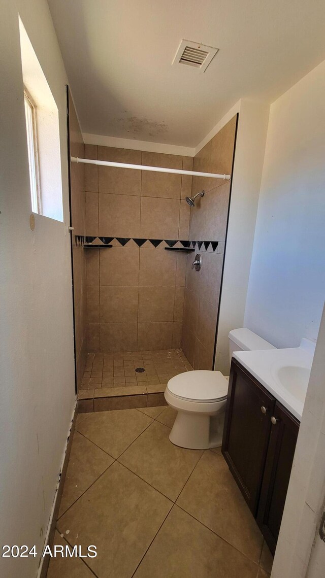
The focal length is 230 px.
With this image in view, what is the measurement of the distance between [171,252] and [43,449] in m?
2.09

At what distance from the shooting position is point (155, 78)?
145cm

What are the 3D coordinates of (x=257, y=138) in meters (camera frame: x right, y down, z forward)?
(0.68, -1.08, 1.65)

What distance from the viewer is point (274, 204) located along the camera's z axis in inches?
61.9

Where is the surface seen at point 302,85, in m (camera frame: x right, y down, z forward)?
(0.82, -1.19, 1.34)

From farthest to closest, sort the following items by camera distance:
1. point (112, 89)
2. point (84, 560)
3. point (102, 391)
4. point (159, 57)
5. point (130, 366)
point (130, 366), point (102, 391), point (112, 89), point (159, 57), point (84, 560)

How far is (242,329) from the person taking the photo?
1725mm

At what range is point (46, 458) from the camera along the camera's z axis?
3.37 ft

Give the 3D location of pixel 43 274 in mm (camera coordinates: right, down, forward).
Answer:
(-509, -63, 982)

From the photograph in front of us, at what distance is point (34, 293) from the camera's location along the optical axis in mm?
867

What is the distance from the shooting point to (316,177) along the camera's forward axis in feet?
4.10

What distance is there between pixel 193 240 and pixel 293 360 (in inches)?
63.7

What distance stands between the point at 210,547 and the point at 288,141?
7.34ft

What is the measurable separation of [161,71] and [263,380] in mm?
1807

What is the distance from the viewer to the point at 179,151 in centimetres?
247

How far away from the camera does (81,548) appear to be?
41.1 inches

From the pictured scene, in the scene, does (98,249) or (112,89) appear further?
(98,249)

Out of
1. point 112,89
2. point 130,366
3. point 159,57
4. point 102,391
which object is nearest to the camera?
point 159,57

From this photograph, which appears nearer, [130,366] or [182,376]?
[182,376]

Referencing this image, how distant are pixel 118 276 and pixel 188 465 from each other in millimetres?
1798

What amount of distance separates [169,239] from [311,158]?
5.00ft

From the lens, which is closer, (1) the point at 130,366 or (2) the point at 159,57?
(2) the point at 159,57

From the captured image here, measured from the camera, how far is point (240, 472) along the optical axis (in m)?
1.20
